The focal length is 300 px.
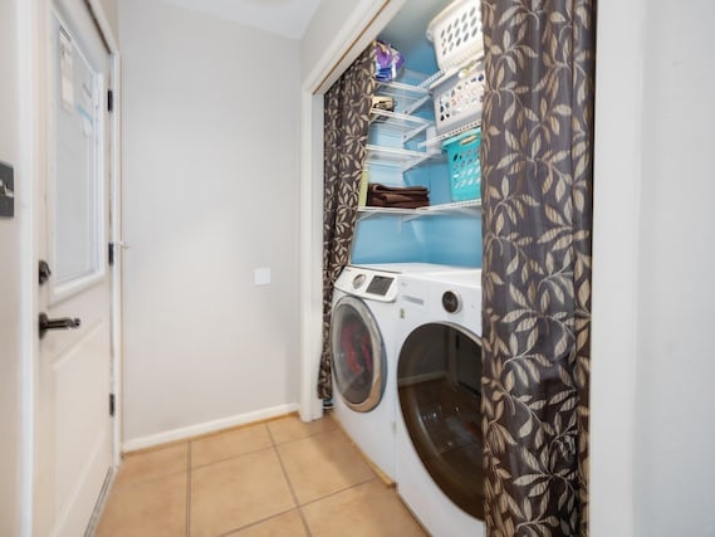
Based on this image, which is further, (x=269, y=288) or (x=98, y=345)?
(x=269, y=288)

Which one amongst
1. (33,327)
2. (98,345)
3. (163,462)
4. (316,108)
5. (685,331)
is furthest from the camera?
(316,108)

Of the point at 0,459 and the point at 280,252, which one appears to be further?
the point at 280,252

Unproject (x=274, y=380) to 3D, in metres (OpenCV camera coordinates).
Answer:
(-0.57, 0.75, 2.01)

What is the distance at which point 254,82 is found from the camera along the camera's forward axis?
6.06 feet

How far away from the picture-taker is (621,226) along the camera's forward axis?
0.53 metres

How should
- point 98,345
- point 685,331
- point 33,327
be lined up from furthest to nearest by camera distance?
point 98,345, point 33,327, point 685,331

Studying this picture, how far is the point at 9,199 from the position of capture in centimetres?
62

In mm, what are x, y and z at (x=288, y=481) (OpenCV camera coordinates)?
(-346, 1039, 1468)

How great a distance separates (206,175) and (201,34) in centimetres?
80

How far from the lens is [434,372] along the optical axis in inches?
45.8

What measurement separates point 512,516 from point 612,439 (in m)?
0.34

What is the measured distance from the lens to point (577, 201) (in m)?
0.66

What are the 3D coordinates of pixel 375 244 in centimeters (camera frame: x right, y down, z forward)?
(11, -17, 213)

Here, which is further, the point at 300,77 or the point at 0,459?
the point at 300,77

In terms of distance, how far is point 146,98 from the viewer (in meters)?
1.57

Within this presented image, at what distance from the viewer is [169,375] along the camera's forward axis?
1.69 m

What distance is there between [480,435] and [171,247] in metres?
1.73

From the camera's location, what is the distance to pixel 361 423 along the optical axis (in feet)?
5.42

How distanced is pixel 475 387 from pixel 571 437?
322mm

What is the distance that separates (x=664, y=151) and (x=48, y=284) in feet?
4.59

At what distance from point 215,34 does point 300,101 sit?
0.59m

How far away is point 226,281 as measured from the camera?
1.82m
